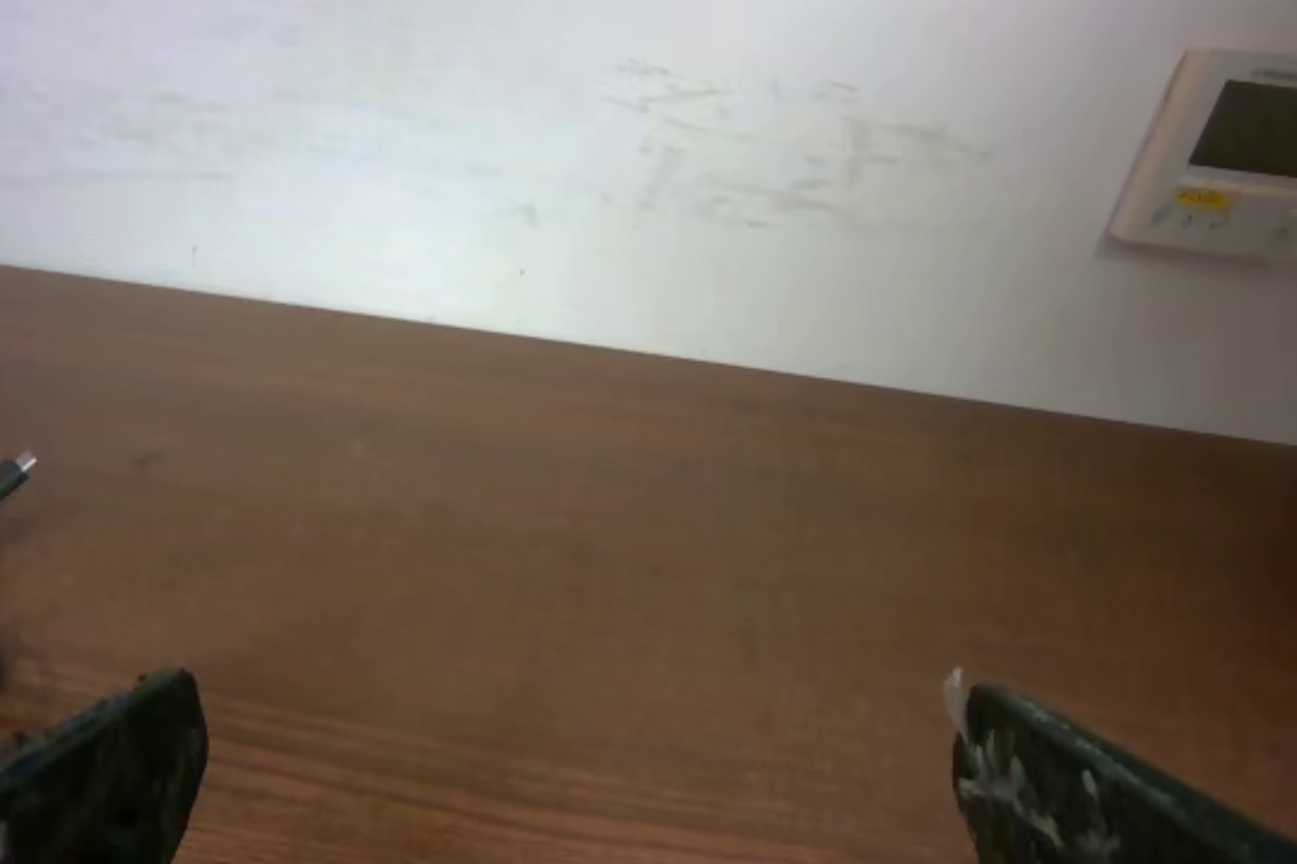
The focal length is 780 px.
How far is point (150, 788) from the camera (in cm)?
8.3
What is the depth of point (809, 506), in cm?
46.1
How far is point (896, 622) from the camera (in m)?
0.38
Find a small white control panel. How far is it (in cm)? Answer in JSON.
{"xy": [1245, 155], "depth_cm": 51.9}
